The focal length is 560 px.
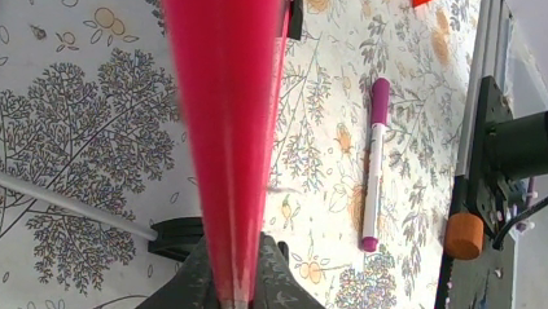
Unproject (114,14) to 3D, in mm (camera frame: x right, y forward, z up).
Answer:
(-75, 261, 66)

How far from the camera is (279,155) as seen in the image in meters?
0.33

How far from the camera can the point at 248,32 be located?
52mm

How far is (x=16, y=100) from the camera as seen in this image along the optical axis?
0.697 feet

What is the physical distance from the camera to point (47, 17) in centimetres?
23.3

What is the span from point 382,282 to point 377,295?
1.3 cm

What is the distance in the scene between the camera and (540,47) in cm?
85.4

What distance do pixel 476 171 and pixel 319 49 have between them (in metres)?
0.24

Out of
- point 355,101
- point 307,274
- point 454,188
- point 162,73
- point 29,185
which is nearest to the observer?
point 29,185

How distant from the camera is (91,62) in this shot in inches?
9.61

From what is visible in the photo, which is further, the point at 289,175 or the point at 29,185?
the point at 289,175

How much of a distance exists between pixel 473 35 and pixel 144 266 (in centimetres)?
55.0

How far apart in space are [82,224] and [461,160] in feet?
1.37

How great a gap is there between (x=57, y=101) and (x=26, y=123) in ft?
0.06

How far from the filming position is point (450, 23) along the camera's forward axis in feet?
2.02

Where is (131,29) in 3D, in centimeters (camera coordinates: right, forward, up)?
(-6.9, 26.7, 6.0)

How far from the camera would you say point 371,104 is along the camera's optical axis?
1.433 ft

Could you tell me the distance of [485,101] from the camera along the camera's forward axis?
2.027ft

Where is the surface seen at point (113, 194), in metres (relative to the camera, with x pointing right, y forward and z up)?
(-0.070, 0.237, -0.017)

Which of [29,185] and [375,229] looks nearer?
[29,185]

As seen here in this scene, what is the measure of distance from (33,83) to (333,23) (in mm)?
254

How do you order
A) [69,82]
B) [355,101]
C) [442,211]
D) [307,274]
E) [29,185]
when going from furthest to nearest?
1. [442,211]
2. [355,101]
3. [307,274]
4. [69,82]
5. [29,185]
